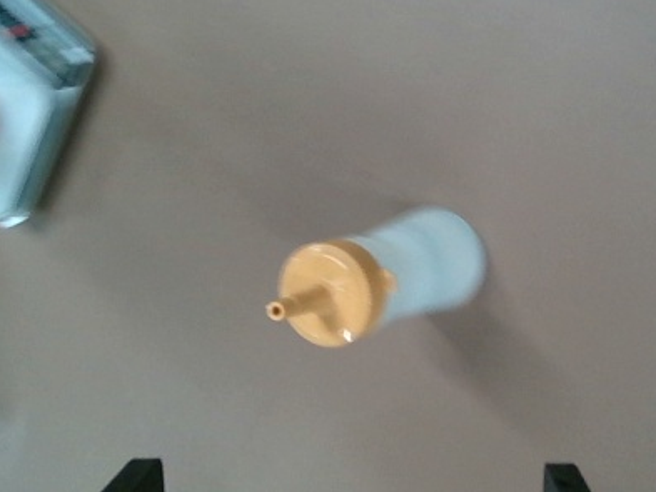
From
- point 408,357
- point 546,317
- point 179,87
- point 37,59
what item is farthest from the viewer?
point 37,59

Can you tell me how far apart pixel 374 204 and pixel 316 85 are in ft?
0.34

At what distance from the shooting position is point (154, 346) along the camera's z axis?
613mm

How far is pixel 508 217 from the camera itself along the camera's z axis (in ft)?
1.39

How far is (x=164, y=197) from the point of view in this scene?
0.59 metres

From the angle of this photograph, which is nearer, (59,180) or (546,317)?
(546,317)

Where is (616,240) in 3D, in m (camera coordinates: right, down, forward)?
(0.181, -0.003, 0.388)

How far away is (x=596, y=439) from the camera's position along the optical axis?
1.336ft

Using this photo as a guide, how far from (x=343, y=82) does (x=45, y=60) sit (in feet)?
1.00

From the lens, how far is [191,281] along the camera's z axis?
0.58 metres

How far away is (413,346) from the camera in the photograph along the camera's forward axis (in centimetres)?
47.2

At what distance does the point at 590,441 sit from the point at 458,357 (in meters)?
0.10

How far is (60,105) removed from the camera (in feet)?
1.99

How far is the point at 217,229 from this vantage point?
559mm

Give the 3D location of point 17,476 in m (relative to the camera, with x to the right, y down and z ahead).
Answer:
(-0.335, 0.251, 0.742)

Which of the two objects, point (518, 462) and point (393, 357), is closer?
point (518, 462)

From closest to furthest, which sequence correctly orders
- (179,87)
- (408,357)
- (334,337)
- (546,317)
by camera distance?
(334,337), (546,317), (408,357), (179,87)

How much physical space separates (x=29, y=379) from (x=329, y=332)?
0.51m

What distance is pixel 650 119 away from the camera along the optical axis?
0.37 m

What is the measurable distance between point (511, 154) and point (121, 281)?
0.39 metres

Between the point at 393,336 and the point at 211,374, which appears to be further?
the point at 211,374

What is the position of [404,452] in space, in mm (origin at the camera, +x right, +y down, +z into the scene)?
(59, 156, 485)

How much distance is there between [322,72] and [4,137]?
1.086 ft
